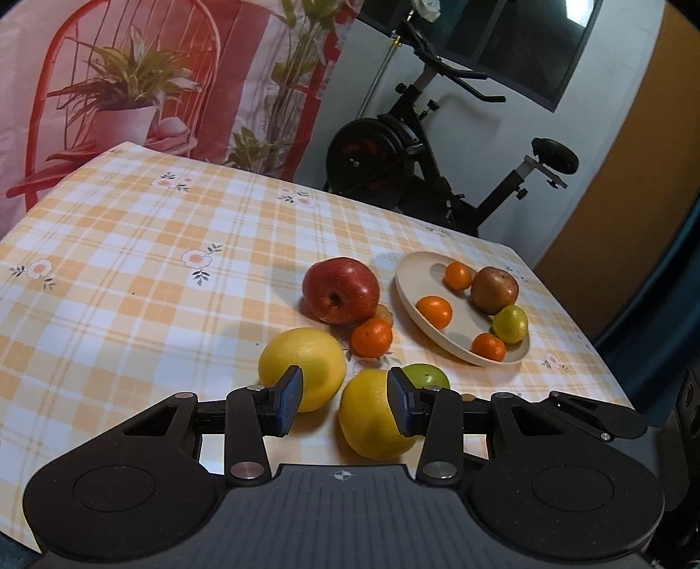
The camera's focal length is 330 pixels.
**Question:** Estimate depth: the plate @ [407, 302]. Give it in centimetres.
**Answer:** 32.9

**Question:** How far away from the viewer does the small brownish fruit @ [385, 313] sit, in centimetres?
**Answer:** 30.1

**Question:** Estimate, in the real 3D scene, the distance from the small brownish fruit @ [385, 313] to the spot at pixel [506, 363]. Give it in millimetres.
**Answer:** 139

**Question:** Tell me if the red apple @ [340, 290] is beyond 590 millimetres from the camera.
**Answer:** no

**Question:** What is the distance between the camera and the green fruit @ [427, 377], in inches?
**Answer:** 9.0

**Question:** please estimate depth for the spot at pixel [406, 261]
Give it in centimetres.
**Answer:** 39.8

